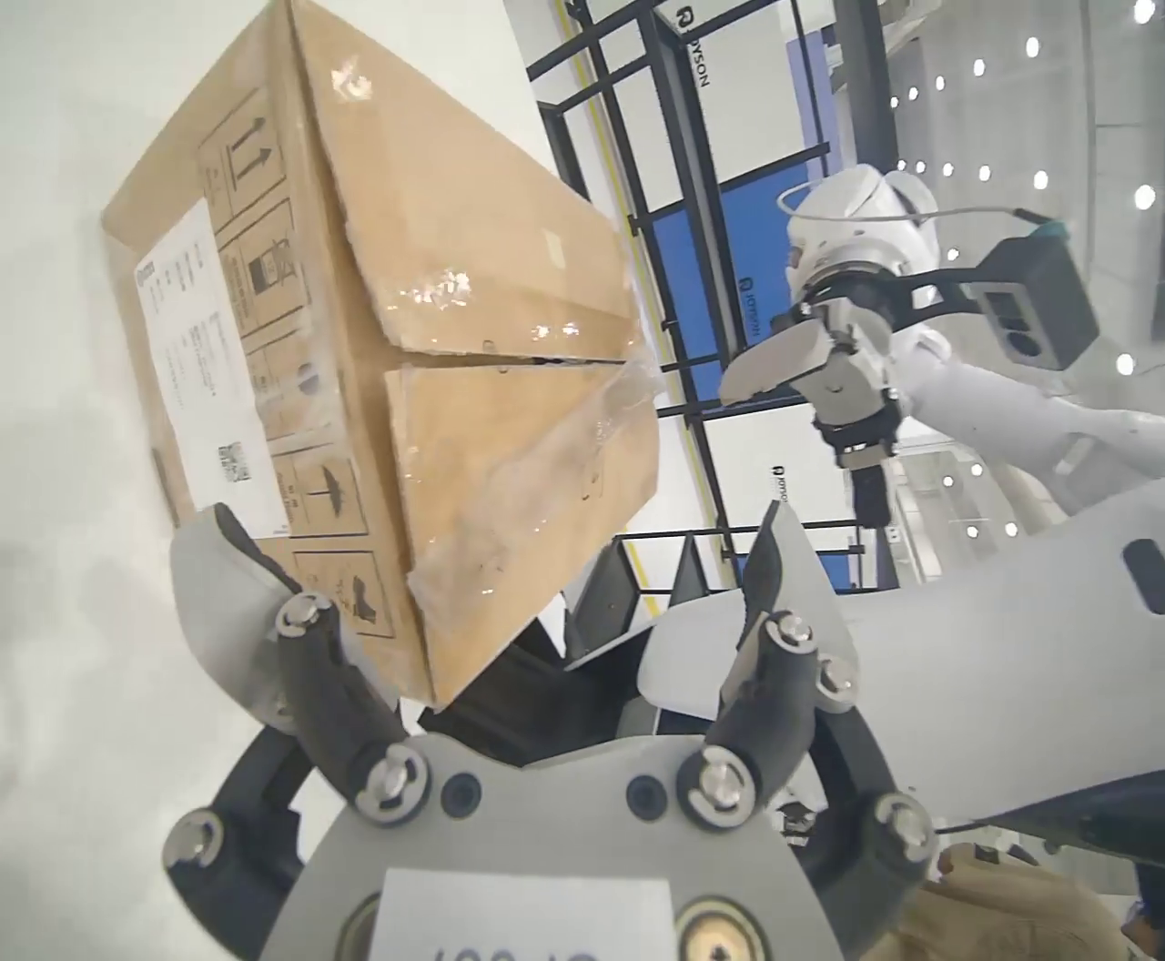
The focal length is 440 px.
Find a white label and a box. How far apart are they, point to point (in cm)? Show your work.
White label: pixel (434, 915), depth ≈ 4.5 cm
Box: pixel (382, 331), depth ≈ 13.7 cm
Difference in the image plane ≈ 10.5 cm
Depth difference = 13.7 − 4.5 = 9.2 cm
Distance = √(difference in the image plane² + depth difference²) = √(10.5² + 9.2²) = 14.0 cm
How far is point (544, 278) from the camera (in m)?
0.240
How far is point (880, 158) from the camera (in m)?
0.737
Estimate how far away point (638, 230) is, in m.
2.832
